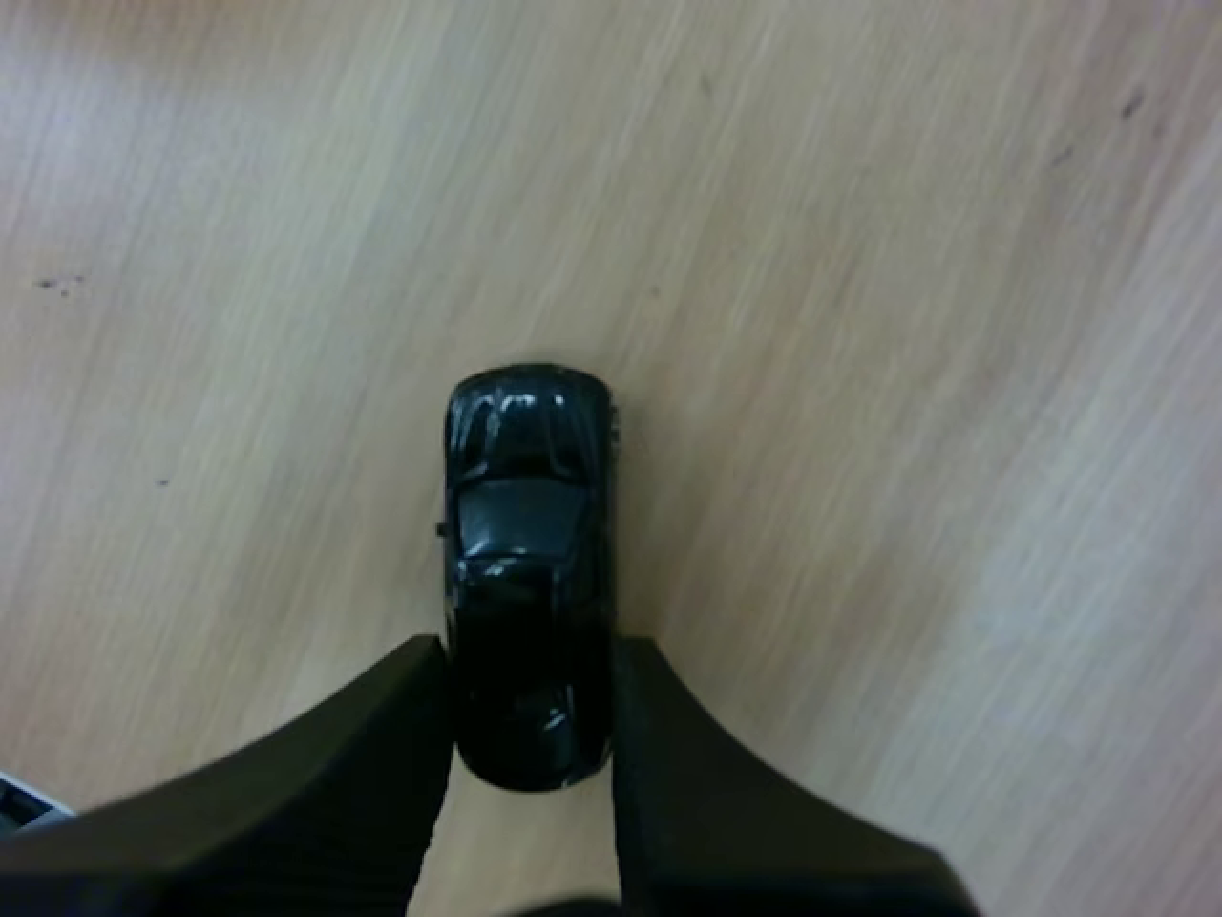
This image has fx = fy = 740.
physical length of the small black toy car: 7 cm.
